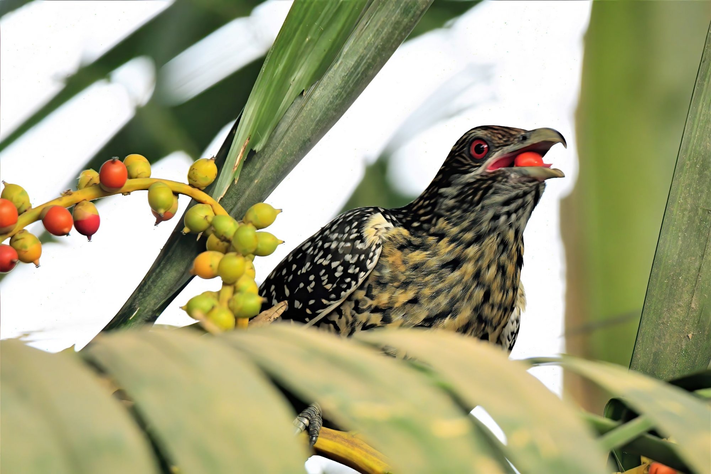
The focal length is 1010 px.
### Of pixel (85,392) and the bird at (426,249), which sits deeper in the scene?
the bird at (426,249)

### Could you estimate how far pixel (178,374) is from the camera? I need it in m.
0.259 m

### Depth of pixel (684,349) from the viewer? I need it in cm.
40.4 cm

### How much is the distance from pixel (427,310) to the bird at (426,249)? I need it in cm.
3.9 cm

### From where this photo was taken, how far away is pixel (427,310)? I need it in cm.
53.7 cm

